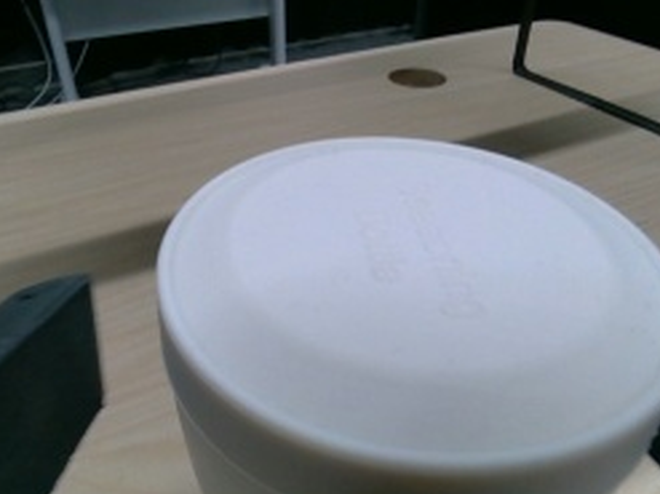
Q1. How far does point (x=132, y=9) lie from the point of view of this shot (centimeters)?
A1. 172.4

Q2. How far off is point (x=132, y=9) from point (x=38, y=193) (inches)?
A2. 64.5

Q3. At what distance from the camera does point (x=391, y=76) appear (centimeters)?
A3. 49.2

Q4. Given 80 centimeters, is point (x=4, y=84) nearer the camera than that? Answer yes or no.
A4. no

